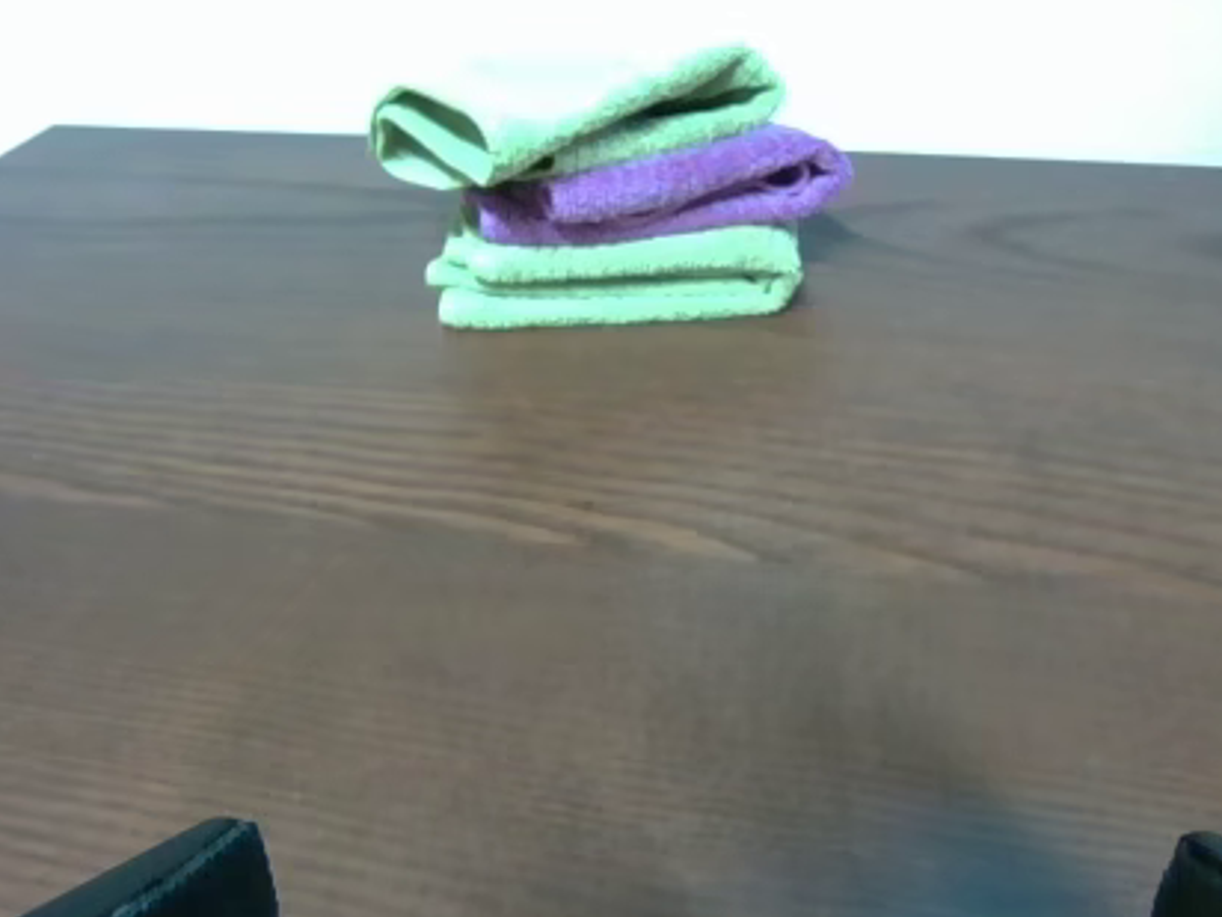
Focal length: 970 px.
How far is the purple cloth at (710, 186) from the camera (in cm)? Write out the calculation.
True size ≈ 16.2 cm
Endpoints: (483, 232), (846, 159)
Apparent size = √((846 − 483)² + (232 − 159)²) = 370 px
Depth = focal length × true size / apparent size = 970 × 16.2 / 370 = 42.5 cm
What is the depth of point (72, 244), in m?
0.505
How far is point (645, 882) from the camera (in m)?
0.239
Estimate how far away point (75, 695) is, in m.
0.286
